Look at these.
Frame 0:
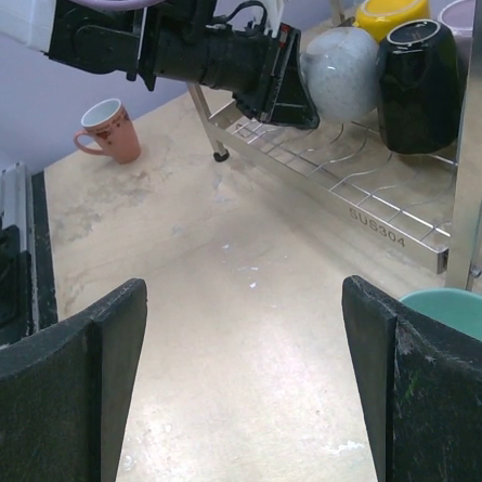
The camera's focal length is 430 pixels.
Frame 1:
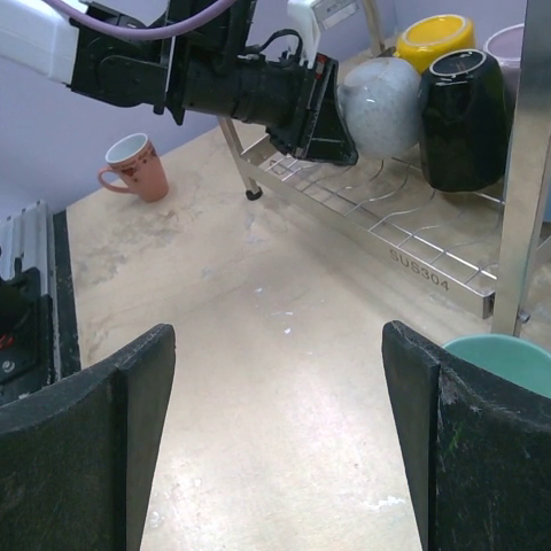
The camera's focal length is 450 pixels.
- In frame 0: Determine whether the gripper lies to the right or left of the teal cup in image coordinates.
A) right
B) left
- B)
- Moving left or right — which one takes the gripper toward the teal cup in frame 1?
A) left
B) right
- B)
